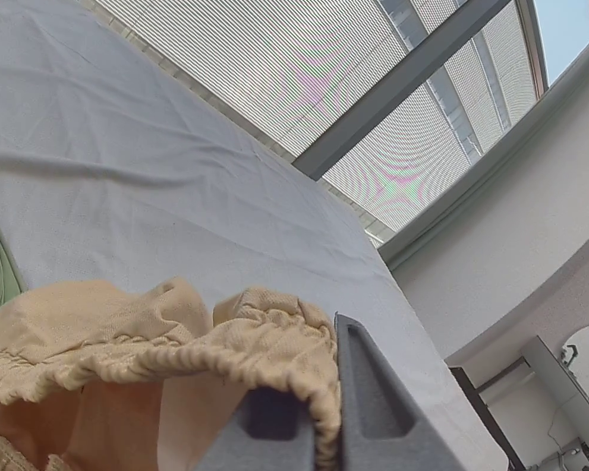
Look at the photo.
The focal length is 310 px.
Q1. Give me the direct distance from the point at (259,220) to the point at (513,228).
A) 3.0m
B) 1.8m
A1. B) 1.8m

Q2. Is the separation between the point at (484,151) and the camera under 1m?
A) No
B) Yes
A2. A) No

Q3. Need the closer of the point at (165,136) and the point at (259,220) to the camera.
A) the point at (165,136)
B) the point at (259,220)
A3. A) the point at (165,136)

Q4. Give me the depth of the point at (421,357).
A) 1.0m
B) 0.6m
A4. A) 1.0m

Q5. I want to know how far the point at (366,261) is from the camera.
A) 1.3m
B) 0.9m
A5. A) 1.3m

